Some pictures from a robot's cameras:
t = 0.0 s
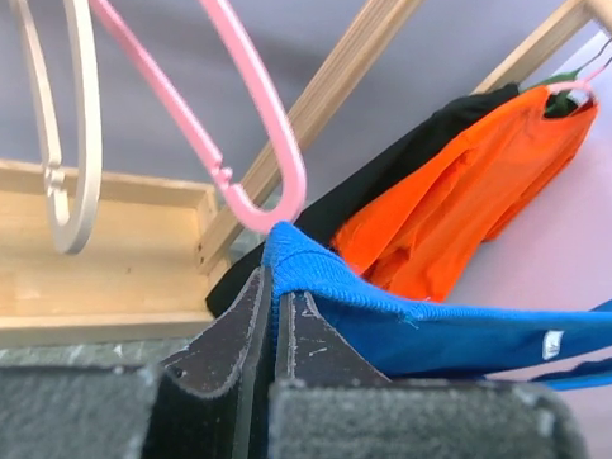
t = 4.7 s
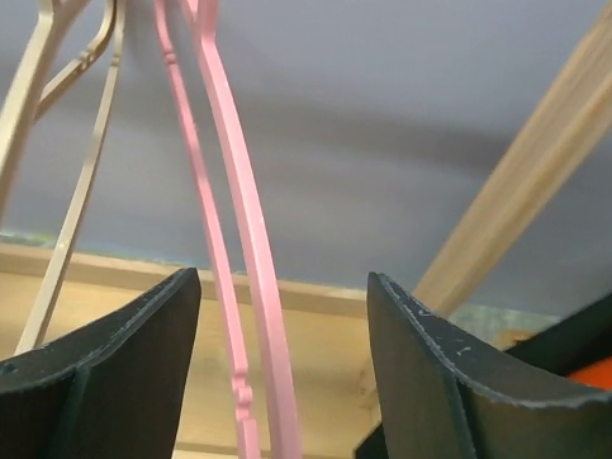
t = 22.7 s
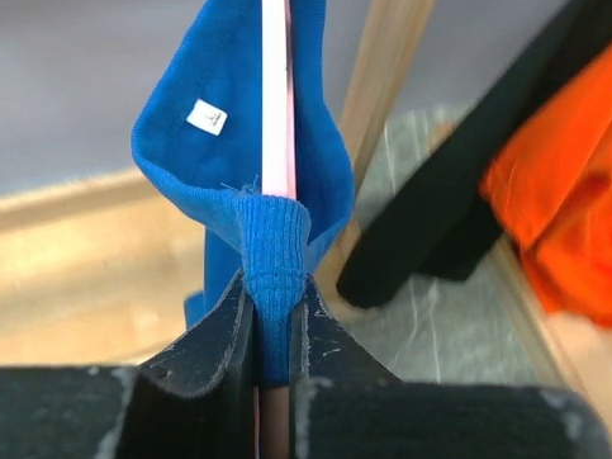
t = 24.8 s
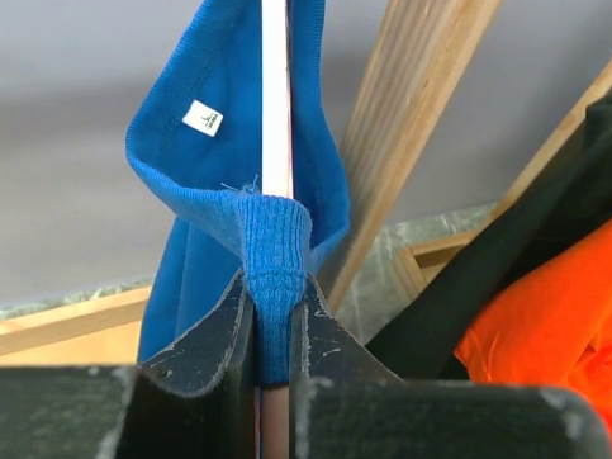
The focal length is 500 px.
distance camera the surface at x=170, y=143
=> 0.200 m.
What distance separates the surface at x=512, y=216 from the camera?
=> 0.305 m.
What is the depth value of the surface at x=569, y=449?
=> 0.032 m.
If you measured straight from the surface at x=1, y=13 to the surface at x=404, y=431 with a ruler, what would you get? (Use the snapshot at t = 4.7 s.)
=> 0.523 m.
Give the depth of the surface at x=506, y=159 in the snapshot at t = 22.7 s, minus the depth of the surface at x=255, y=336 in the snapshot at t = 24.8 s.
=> 0.296 m.
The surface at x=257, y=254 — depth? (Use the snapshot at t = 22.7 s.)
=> 0.117 m.
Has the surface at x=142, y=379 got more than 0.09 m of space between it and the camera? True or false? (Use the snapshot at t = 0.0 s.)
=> False.
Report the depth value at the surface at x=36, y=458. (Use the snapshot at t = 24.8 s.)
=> 0.031 m.
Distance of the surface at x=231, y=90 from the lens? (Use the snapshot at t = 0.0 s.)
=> 0.715 m.
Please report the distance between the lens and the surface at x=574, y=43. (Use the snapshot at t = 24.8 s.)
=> 0.535 m.
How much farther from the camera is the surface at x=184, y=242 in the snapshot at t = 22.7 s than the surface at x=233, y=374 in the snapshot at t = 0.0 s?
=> 0.531 m.
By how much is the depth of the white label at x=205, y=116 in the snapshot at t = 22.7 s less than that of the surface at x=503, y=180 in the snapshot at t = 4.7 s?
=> 0.126 m.
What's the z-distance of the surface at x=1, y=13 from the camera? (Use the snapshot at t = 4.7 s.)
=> 0.450 m.
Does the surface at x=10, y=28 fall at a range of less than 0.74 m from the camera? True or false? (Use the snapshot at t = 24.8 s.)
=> True.
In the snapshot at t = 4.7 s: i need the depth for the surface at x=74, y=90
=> 0.510 m.
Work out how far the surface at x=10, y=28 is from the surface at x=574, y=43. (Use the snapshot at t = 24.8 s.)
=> 0.538 m.
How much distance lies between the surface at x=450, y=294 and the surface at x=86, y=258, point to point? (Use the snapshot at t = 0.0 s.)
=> 0.672 m.
